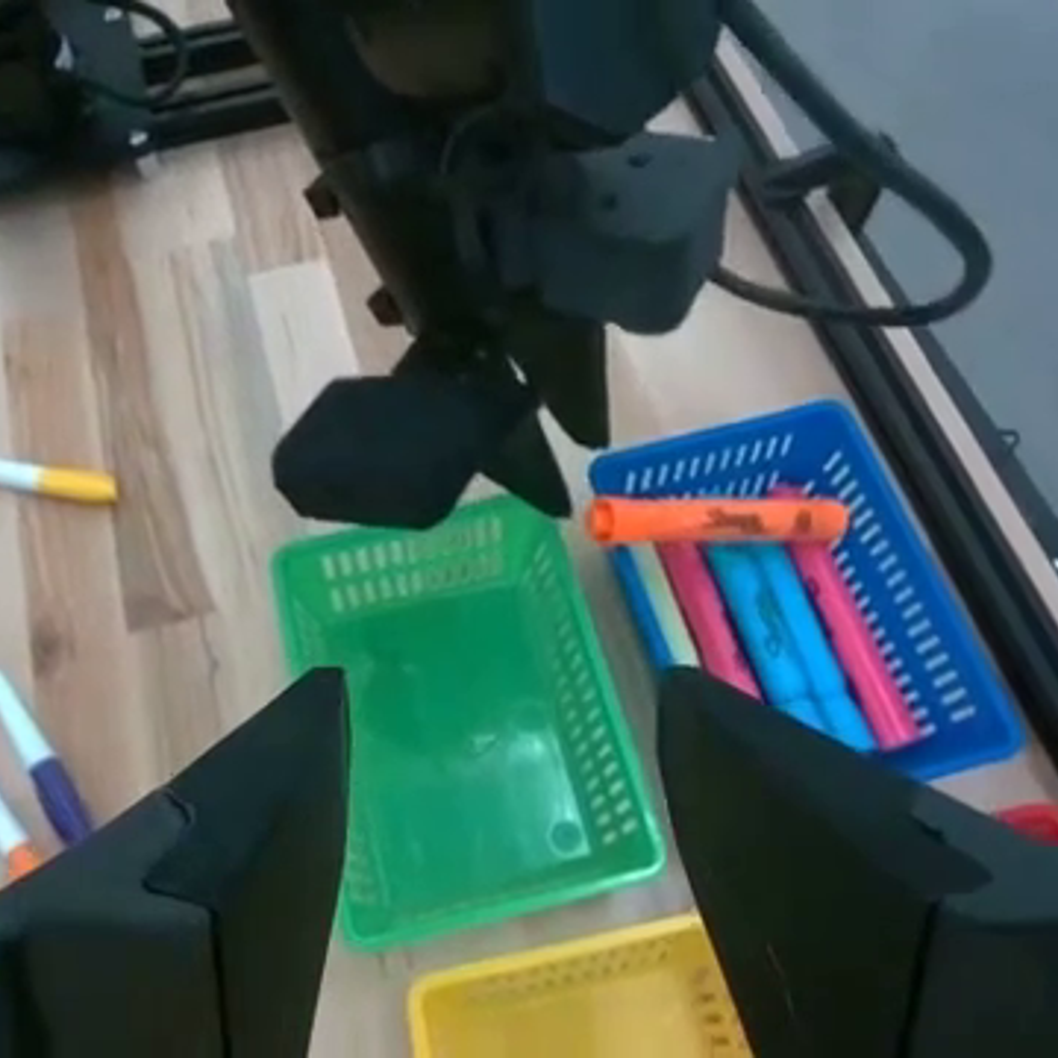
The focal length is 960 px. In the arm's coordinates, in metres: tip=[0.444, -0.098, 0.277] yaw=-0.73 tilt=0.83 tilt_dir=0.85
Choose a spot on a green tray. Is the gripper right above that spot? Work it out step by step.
Green tray: pixel (468, 733)
Where the gripper would land: (448, 914)
Error right in the picture ≈ 0.010 m
Error up in the picture ≈ 0.072 m
Picture right, in the arm's axes = (cos(yaw), sin(yaw)) = (cos(-0.73), sin(-0.73)) = (0.745, -0.667)
Picture up, in the arm's axes = (-sin(yaw), cos(yaw)) = (0.667, 0.745)
Move = error right · picture right + error up · picture up = 0.010 · (0.745, -0.667) + 0.072 · (0.667, 0.745) = (0.055, 0.047) m
New position = tip + move = (0.444, -0.098) + (0.055, 0.047) = (0.499, -0.051) m
Length of the move = √(0.055² + 0.047²) = 0.072 m
Lined up (within 0.02 m)? 0.072 ≥ 0.02, so no
